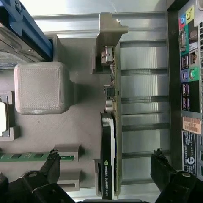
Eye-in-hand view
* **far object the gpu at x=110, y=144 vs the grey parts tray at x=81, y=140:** grey parts tray
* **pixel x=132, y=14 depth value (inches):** 9.3
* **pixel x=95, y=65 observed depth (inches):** 7.5
